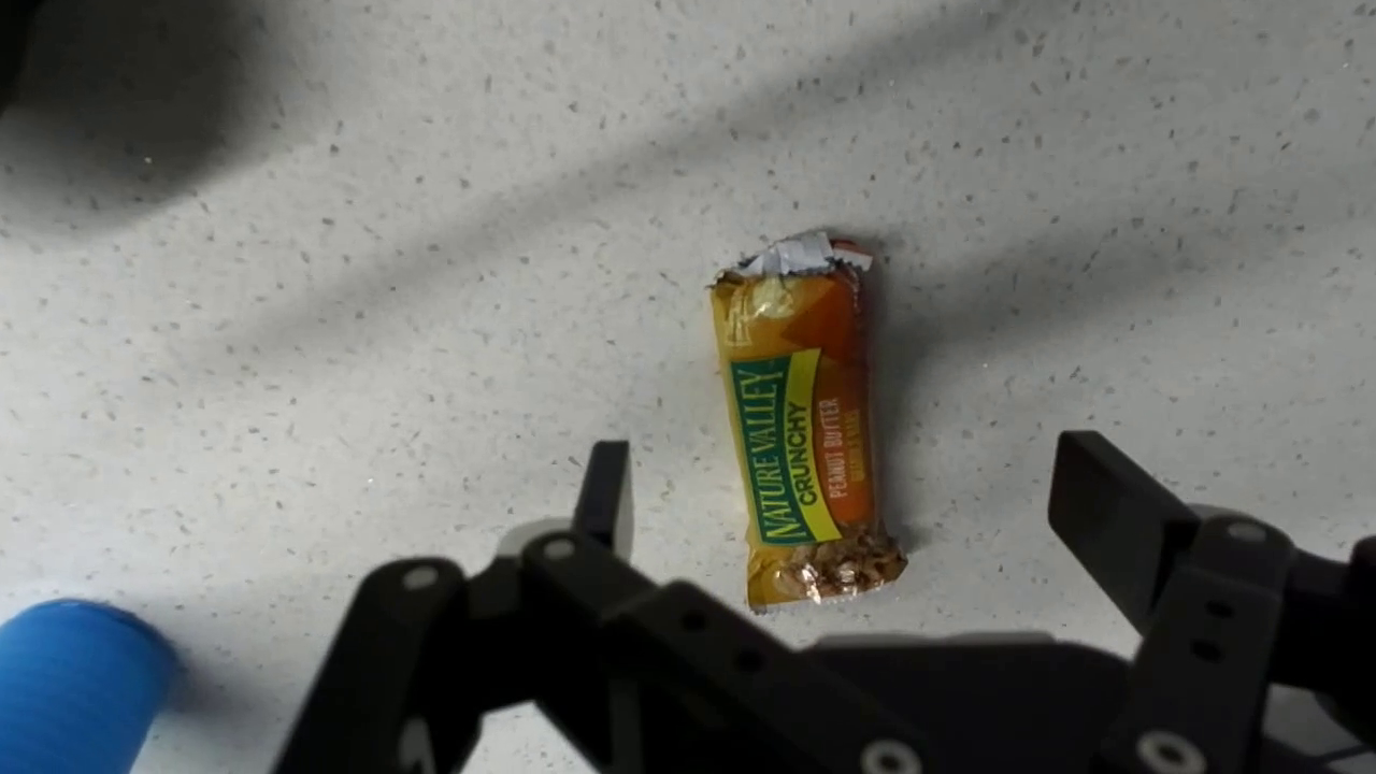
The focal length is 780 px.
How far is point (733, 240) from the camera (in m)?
0.221
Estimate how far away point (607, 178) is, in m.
0.211
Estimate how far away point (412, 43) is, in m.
0.192
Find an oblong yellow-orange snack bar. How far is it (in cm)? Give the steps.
Position in the image: (790, 297)
Edge pixels: (732, 427), (869, 410)
Span in the image = √((869 − 732)² + (427 − 410)²) = 138 px
Actual span ≈ 3.9 cm
Distance from the camera = focal length × actual span ÷ span in the image = 780 × 3.9 ÷ 138 = 22.0 cm
